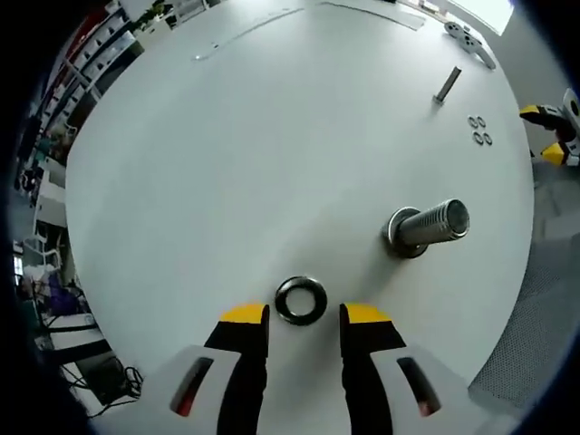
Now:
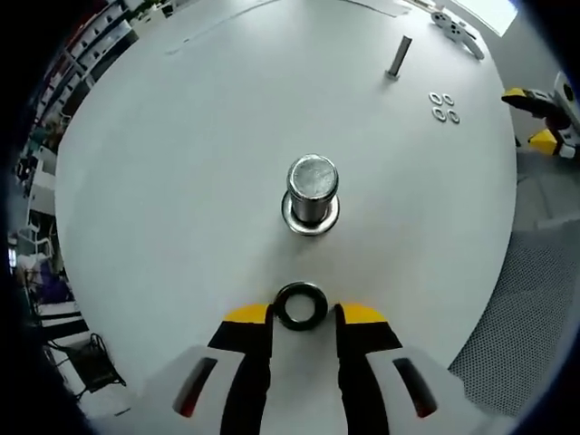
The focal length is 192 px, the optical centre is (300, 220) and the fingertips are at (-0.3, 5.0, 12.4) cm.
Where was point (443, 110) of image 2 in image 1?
[480, 132]
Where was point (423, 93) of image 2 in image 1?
[464, 117]
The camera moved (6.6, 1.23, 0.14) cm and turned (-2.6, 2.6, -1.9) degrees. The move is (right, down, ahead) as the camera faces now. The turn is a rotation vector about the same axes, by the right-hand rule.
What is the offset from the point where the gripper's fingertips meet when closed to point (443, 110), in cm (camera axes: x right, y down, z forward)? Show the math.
Match in image 1: (480, 132)
Lens distortion: too large to triangulate
Depth by eye ≈ 14.8 cm
Right of the camera ≈ 16.5 cm
Down from the camera ≈ -12.8 cm
Offset = (right, down, depth) − fingertips = (16.5, -12.8, 14.8) − (-0.3, 5.0, 12.4) = (16.8, -17.8, 2.4) cm
Between the fingers? no
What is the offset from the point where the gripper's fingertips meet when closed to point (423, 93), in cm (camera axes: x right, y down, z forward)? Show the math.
Match in image 1: (464, 117)
Lens distortion: too large to triangulate
Depth by eye ≈ 15.2 cm
Right of the camera ≈ 14.2 cm
Down from the camera ≈ -14.7 cm
Offset = (right, down, depth) − fingertips = (14.2, -14.7, 15.2) − (-0.3, 5.0, 12.4) = (14.5, -19.7, 2.8) cm
Between the fingers? no
